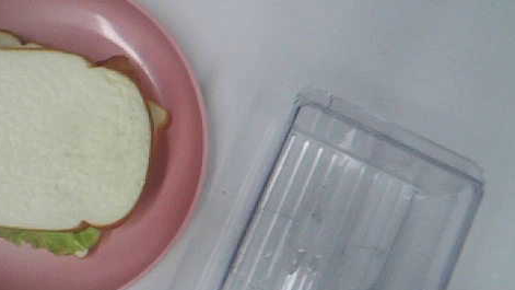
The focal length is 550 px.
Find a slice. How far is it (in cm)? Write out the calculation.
Location: (30, 139)
Endpoints: (18, 227), (41, 49)
Size in pixels = sqrt((41 - 18)^2 + (227 - 49)^2) = 179 px
True size: about 10.3 cm
Depth = focal length * true size / size in pixels = 550 * 10.3 / 179 = 31.6 cm
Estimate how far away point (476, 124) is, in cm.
40.3
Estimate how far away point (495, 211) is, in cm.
40.6
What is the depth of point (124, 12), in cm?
34.7
